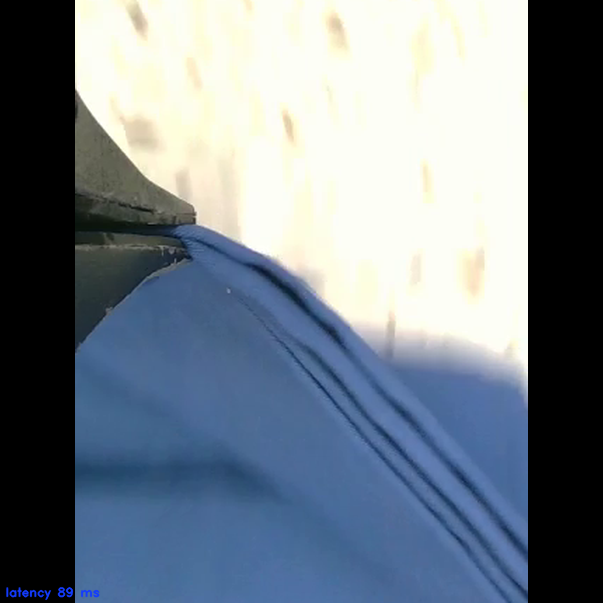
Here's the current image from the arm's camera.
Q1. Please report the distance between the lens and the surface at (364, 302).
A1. 14.1 inches

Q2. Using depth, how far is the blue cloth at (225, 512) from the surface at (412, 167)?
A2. 9.8 inches

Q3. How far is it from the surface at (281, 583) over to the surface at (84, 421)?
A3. 6.0 inches

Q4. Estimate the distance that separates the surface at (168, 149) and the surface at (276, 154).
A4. 2.8 inches

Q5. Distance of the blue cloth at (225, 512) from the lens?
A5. 13.0 inches

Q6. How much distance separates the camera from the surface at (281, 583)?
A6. 13.1 inches

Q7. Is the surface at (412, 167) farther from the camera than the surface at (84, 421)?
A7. yes

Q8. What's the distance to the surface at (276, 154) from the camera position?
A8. 14.0 inches

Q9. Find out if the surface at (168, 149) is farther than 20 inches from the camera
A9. no

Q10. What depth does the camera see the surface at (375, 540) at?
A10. 13.2 inches

